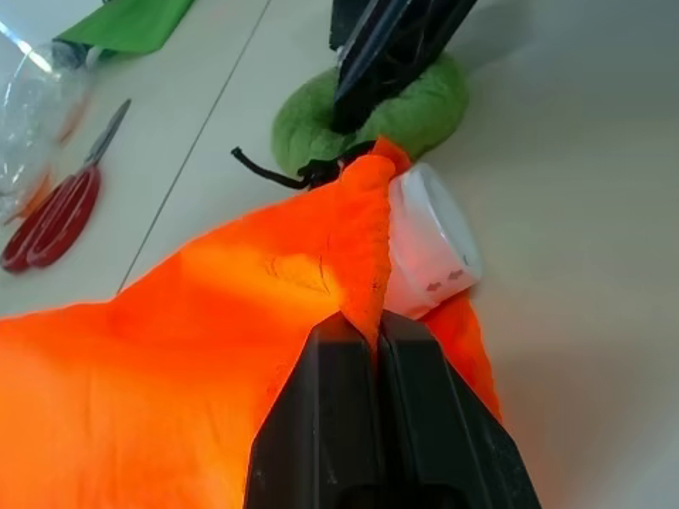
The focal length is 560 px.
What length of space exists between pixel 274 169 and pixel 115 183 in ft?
0.562

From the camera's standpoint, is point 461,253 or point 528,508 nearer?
point 528,508

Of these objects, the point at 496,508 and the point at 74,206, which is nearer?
the point at 496,508

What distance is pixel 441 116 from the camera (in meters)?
0.190

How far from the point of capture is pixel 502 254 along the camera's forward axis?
0.507 ft

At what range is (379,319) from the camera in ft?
0.290

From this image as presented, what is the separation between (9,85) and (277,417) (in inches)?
22.25

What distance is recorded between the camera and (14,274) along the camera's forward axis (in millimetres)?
388

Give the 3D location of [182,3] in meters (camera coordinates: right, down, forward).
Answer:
(-0.144, -0.229, 0.516)

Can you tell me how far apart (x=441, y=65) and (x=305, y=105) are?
51mm

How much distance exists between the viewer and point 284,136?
8.37 inches

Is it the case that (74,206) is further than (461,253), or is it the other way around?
(74,206)

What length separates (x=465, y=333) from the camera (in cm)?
14.1

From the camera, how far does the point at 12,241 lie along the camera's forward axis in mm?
404

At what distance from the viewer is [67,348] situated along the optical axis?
179 millimetres

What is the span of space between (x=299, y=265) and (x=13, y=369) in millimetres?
120

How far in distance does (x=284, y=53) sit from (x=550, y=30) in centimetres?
17.2

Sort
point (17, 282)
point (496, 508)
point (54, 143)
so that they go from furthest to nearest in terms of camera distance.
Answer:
1. point (54, 143)
2. point (17, 282)
3. point (496, 508)

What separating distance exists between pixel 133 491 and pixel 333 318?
8.5 cm

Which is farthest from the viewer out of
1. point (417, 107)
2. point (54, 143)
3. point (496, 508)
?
point (54, 143)

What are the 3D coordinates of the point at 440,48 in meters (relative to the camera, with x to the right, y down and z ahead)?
(0.033, -0.069, 0.193)

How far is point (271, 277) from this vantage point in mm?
142

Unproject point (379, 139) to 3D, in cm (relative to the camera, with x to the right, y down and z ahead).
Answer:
(1.1, -3.3, 16.7)
